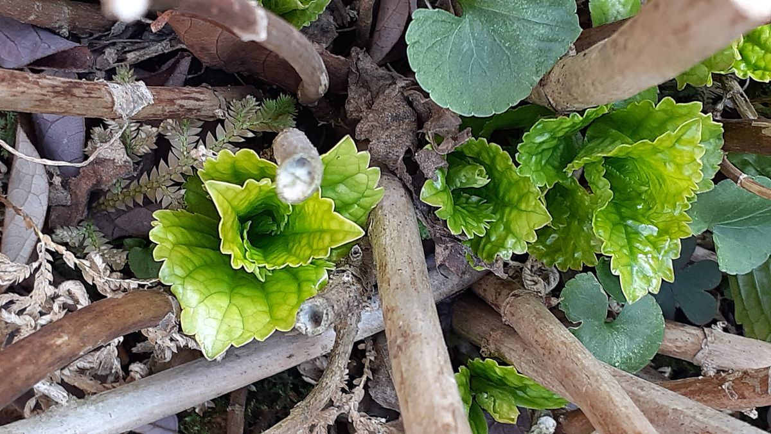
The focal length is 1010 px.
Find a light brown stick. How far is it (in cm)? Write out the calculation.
Location: (565, 358)
Edges: (485, 276), (636, 431)
Apparent span = √((636 − 485)² + (431 − 276)²) = 216 px
Real span ≈ 7.2 cm
Depth = focal length × real span ÷ apparent span = 1010 × 7.2 ÷ 216 = 33.7 cm
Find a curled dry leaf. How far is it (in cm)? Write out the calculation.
Location: (247, 54)
Edges: (169, 25), (344, 85)
Apparent span = √((344 − 169)² + (85 − 25)²) = 185 px
Real span ≈ 7.0 cm
Depth = focal length × real span ÷ apparent span = 1010 × 7.0 ÷ 185 = 38.2 cm
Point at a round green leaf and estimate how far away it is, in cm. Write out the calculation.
Location: (615, 334)
Edges: (562, 290), (655, 353)
Apparent span = √((655 − 562)² + (353 − 290)²) = 112 px
Real span ≈ 4.3 cm
Depth = focal length × real span ÷ apparent span = 1010 × 4.3 ÷ 112 = 38.8 cm
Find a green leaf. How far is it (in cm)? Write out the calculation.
Location: (644, 204)
Edges: (629, 300), (656, 138)
Apparent span = √((656 − 629)² + (300 − 138)²) = 164 px
Real span ≈ 5.8 cm
Depth = focal length × real span ÷ apparent span = 1010 × 5.8 ÷ 164 = 35.7 cm
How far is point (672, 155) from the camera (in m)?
0.345
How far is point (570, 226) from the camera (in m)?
0.380
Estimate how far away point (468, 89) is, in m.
0.344
